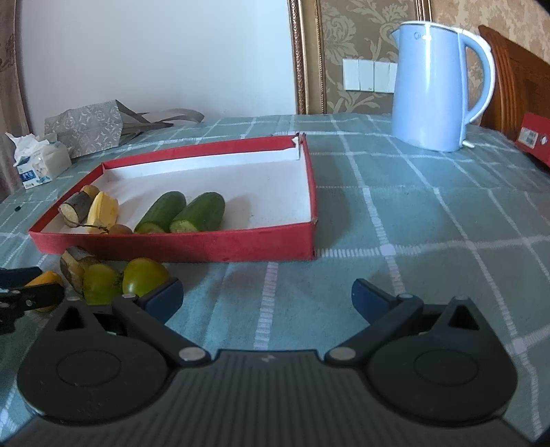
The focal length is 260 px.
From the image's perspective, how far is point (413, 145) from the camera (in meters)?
0.386

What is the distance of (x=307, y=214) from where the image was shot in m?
0.232

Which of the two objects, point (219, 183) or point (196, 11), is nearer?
point (219, 183)

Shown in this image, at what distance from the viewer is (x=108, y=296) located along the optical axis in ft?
0.487

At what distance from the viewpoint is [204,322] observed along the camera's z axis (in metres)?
0.152

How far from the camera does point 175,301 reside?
11.2 cm

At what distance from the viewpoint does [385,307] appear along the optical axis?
0.299ft

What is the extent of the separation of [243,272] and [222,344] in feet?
0.196

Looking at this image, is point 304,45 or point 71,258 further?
point 304,45

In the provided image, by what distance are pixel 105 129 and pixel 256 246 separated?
564mm

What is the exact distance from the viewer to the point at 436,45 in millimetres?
283

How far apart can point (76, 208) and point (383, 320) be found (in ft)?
1.068

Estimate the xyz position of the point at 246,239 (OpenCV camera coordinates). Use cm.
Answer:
(-1.5, 1.4, 17.2)

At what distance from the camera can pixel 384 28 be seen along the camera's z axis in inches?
19.52

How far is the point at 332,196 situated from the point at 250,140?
137 mm

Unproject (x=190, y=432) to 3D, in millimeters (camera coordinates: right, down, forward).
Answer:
(-14, 38, 32)

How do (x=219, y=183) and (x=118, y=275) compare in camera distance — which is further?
(x=219, y=183)

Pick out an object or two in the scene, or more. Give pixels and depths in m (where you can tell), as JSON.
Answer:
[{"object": "blue kettle", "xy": [433, 86], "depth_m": 0.325}, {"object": "tomatoes", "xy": [144, 277], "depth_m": 0.150}, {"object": "red box lid", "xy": [533, 138]}]
